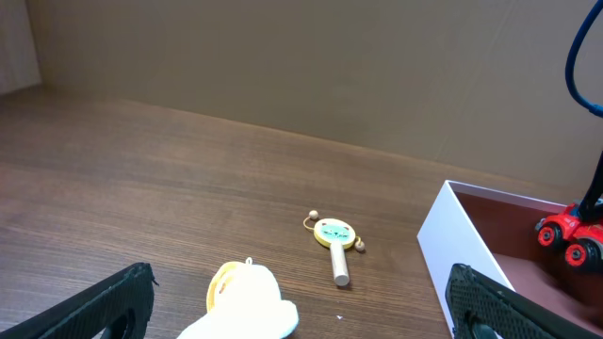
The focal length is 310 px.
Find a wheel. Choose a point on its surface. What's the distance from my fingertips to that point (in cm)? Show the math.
Where the fingertips would meet: pixel (300, 278), depth ≈ 9.5 cm
Wheel: pixel (582, 253), depth ≈ 29.8 cm
Ahead = object depth − fingertip depth = 29.8 − 9.5 = 20.3 cm
Right of the fingertips ≈ 27.6 cm
Down from the fingertips ≈ 4.9 cm
Total distance = √(ahead² + right² + down²) = √(20.3² + 27.6² + 4.9²) = 34.6 cm
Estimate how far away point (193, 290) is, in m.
0.273
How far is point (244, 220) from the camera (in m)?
0.367
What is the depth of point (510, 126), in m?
0.586
